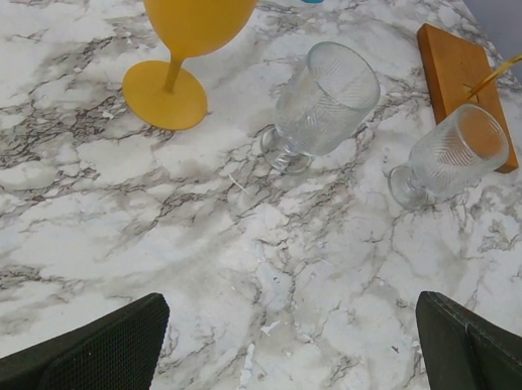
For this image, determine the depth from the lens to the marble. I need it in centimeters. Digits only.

32.1

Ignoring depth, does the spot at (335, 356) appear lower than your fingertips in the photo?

yes

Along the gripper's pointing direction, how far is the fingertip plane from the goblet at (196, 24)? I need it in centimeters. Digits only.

21.6

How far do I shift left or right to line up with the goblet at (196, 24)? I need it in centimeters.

6.7 to the left

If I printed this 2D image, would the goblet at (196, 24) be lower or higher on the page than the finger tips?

higher

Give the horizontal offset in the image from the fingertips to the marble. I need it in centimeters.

17.6 to the left

